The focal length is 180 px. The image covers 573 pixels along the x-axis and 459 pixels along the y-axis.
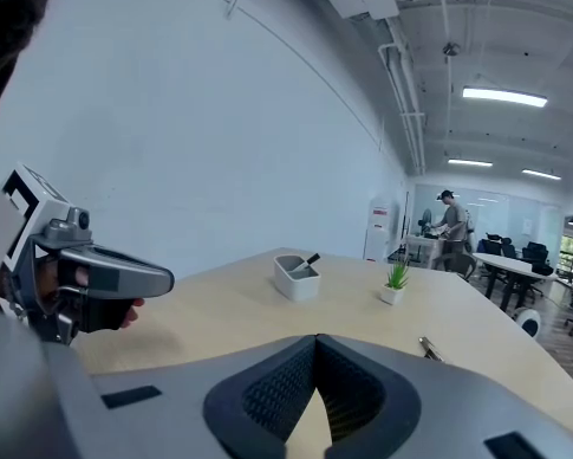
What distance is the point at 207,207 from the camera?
0.808m

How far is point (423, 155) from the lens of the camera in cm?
355.3

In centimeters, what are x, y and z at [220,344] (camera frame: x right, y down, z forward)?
(-11.9, 19.2, 26.6)

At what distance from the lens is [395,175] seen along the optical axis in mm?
3708

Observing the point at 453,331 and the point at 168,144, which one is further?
the point at 168,144

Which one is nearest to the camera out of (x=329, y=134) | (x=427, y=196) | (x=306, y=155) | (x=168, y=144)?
(x=168, y=144)

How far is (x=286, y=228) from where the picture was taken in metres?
1.212

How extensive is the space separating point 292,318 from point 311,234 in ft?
3.623

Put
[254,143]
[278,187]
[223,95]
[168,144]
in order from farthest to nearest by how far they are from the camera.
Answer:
[278,187] → [254,143] → [223,95] → [168,144]

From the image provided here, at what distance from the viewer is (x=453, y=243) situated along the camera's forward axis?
2.297m

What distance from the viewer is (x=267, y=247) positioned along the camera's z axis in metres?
1.100

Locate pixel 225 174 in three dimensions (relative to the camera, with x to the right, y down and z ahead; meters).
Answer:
(-0.299, -0.266, 0.852)

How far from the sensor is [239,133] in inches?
34.52

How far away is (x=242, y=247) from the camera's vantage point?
0.965 metres

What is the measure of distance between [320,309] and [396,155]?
184.44 inches

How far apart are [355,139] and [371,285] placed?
6.321 ft

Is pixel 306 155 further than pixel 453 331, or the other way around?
pixel 306 155

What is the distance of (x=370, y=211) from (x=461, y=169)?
3.723 metres

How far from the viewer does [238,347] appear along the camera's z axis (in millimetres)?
264

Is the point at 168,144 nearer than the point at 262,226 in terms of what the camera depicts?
Yes

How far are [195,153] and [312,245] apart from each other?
1053 mm

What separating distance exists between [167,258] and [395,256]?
459.4cm

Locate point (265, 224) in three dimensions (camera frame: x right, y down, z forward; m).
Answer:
(-0.127, -0.032, 1.069)
